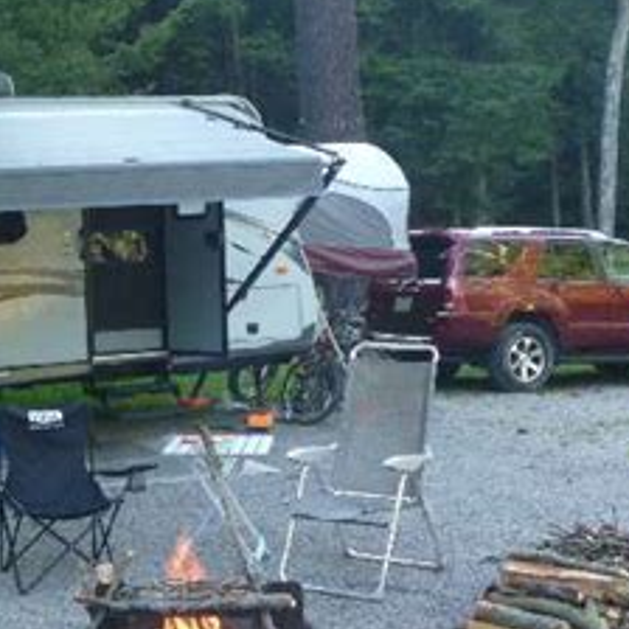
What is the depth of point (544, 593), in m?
6.039
